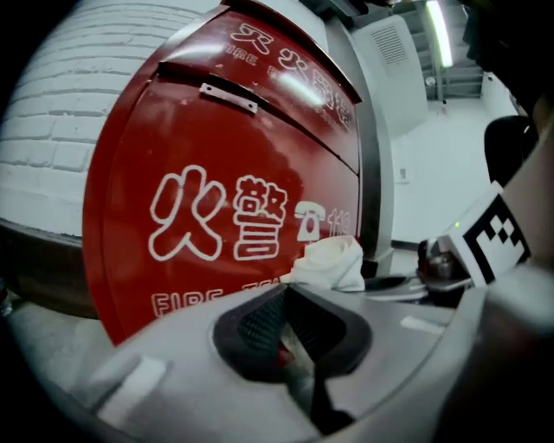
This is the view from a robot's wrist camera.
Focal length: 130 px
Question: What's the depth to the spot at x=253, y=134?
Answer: ~0.088 metres

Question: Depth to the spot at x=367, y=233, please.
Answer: ~0.384 metres

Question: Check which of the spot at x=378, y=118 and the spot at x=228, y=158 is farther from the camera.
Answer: the spot at x=378, y=118

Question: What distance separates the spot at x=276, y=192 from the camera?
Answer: ~0.103 metres

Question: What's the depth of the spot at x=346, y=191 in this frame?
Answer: ~0.184 metres

